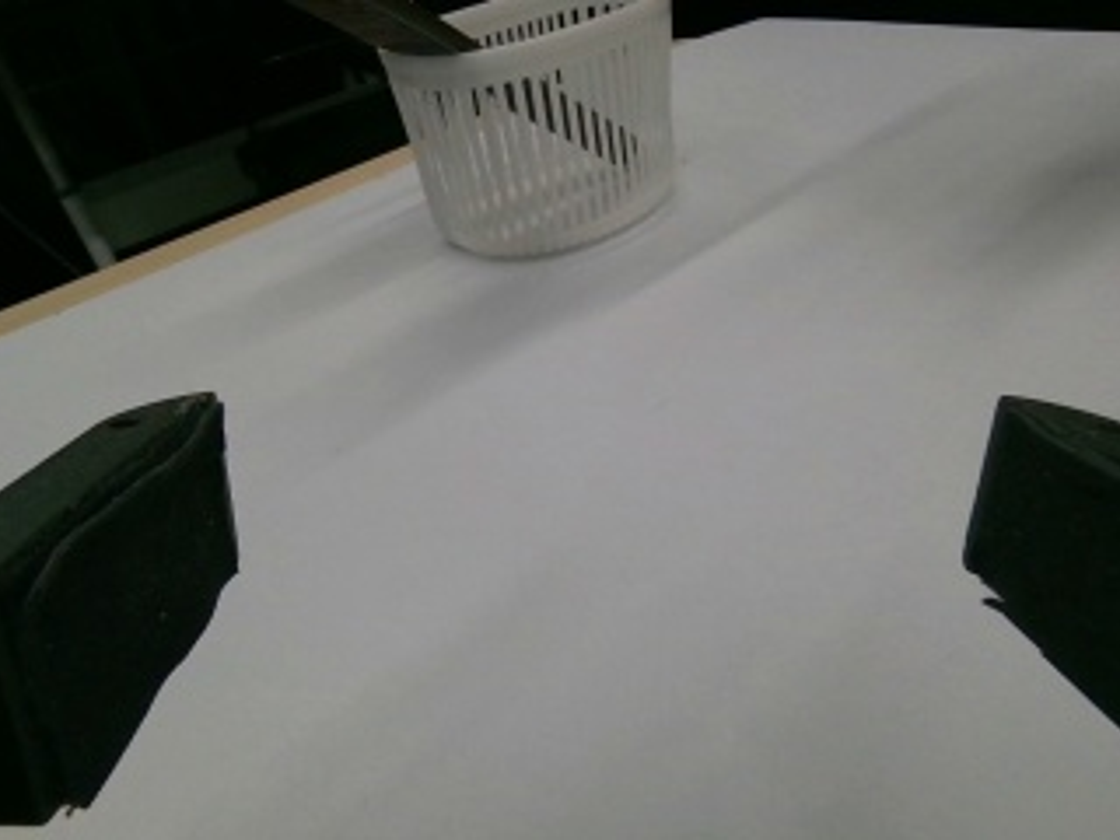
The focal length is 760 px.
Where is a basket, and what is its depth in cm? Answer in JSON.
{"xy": [533, 113], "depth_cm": 31.6}
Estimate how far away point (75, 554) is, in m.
0.064
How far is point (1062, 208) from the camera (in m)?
0.325
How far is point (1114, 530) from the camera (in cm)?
6.9
